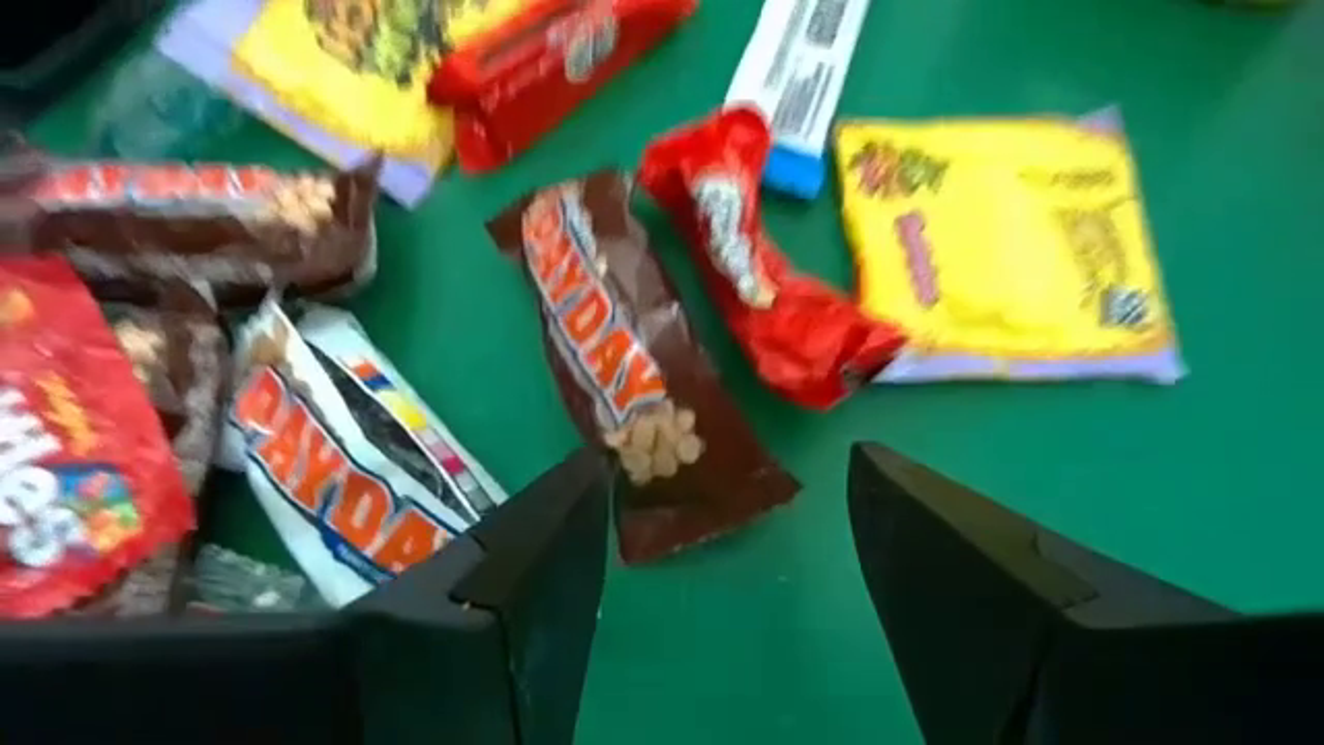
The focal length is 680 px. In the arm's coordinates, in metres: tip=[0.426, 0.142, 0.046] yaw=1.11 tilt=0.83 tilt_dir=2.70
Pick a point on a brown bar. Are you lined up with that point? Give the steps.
Brown bar: pixel (632, 363)
Where the gripper would land if lowered vertically: (716, 523)
Gap right in the image ≈ -0.016 m
Gap up in the image ≈ 0.029 m
Image right, in the arm's axes = (cos(yaw), sin(yaw)) = (cos(1.11), sin(1.11)) = (0.445, 0.896)
Image up, in the arm's axes = (-sin(yaw), cos(yaw)) = (-0.896, 0.445)
Move = gap right × image right + gap up × image up = -0.016 × (0.445, 0.896) + 0.029 × (-0.896, 0.445) = (-0.033, -0.001) m
Goal = tip + move = (0.426, 0.142) + (-0.033, -0.001) = (0.393, 0.141) m
Distance to move = √((-0.033)² + (-0.001)²) = 0.033 m
Lined up (within 0.02 m)? 0.033 ≥ 0.02, so no
